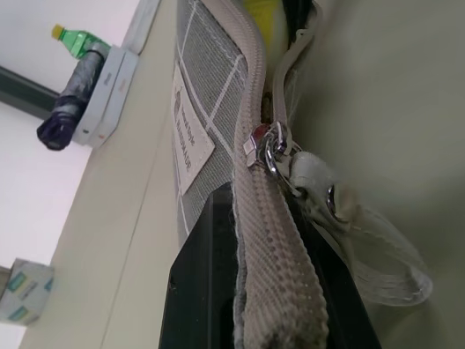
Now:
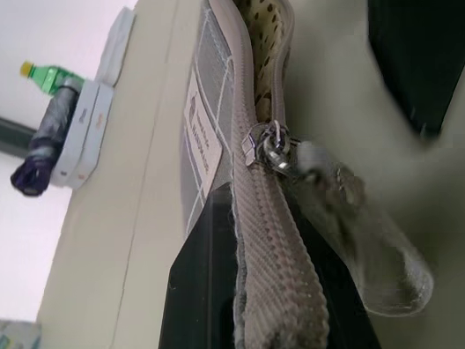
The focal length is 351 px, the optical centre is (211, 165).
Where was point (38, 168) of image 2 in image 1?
[62, 124]
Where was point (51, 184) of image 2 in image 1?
[73, 141]
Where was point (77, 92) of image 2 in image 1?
[104, 58]
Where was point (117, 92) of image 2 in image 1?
[141, 61]
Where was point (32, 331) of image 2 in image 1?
[46, 272]
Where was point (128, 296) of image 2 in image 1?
[140, 232]
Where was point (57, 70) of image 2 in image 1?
[86, 35]
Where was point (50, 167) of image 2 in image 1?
[74, 124]
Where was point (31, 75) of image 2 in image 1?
[61, 38]
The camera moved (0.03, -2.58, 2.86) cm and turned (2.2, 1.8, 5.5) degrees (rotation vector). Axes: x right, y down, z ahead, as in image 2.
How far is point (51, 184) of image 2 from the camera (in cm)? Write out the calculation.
In image 1: (73, 141)
Lens distortion: small
Without the rotation = (73, 141) rotated by (-2.2, -1.8, -5.5) degrees = (59, 168)
Disparity in y = 168 - 184 = -16 px
Pixels from centre = 168 - 165 = 3 px
Depth = (focal length · move down - pixels from centre · move ahead) / disparity = (351 · (-2.58) - 3 · 2.86) / (-16) = (-905.58 - 8.58) / (-16) = -914.16 / (-16) = 57.1 cm
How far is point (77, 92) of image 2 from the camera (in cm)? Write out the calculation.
In image 1: (104, 58)
Lens distortion: small
Without the rotation = (104, 58) rotated by (-2.2, -1.8, -5.5) degrees = (84, 83)
Disparity in y = 83 - 92 = -9 px, too small to triangulate
Estimated depth ≈ 61.7 cm
